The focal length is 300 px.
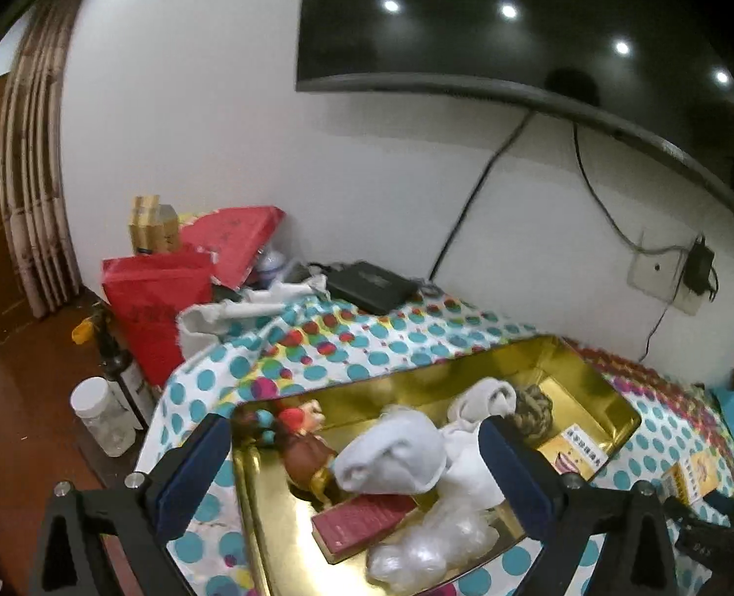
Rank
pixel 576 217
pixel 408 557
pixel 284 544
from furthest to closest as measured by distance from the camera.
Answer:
pixel 576 217 > pixel 284 544 > pixel 408 557

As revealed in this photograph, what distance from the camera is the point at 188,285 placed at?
31.4cm

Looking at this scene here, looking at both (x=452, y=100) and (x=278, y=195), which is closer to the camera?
(x=452, y=100)

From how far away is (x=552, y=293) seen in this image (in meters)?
0.40

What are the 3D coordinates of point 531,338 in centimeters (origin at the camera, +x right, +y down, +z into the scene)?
(17.9, 4.1, 29.2)

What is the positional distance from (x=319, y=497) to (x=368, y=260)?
0.41m

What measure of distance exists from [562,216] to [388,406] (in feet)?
1.14

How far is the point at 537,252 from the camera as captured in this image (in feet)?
1.27

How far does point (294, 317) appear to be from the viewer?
37.3 cm

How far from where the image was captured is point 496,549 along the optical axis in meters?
0.14

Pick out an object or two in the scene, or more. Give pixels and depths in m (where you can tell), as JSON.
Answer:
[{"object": "clear bag", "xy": [428, 551]}, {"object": "woven ball", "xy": [533, 408], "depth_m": 0.206}, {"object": "clear jar", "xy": [101, 420]}, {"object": "doll", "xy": [306, 443], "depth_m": 0.175}, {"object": "gold-lined tin box", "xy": [605, 385], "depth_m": 0.231}, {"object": "red booklet", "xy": [359, 523], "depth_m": 0.138}]

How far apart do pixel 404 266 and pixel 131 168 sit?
953mm

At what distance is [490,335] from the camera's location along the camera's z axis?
0.39 m

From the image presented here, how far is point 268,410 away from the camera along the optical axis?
0.638 feet

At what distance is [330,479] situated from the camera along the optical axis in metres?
0.16

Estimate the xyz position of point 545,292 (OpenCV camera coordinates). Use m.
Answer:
(0.270, -0.014, 0.401)

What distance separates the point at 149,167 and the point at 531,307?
1022 mm

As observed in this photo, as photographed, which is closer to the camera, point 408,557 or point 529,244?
point 408,557
